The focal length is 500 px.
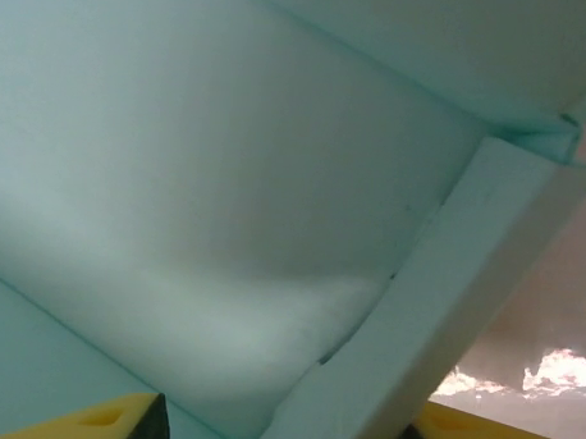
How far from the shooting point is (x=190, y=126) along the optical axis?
0.11 m

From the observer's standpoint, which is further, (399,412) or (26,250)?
(26,250)

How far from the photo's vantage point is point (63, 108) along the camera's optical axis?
12.1 centimetres

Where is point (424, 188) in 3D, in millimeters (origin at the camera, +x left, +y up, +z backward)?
(-26, 6, -102)

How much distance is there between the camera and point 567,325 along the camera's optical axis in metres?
0.10

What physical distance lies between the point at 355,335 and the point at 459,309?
38 mm

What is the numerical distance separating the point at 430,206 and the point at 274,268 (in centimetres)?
3.7

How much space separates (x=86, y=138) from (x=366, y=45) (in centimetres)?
7.0

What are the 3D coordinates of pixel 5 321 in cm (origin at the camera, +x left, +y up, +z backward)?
(7.8, -2.8, -13.1)

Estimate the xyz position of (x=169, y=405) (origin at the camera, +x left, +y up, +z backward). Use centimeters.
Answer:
(3.3, -5.0, -13.1)

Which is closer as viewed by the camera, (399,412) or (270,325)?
(399,412)

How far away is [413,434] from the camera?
0.08 m

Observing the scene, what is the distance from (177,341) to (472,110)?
0.09m

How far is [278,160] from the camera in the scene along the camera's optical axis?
0.358 feet

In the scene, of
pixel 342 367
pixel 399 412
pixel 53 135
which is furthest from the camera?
pixel 53 135

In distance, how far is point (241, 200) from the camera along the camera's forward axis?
0.11 meters

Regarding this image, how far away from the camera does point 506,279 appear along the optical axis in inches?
2.84

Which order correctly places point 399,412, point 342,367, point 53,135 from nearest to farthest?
1. point 399,412
2. point 342,367
3. point 53,135

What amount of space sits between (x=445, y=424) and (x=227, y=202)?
0.210 ft

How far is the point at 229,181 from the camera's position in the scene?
11.3 cm

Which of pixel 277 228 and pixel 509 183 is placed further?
pixel 277 228

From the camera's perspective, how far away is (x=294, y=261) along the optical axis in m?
0.11

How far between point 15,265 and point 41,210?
2.0 cm
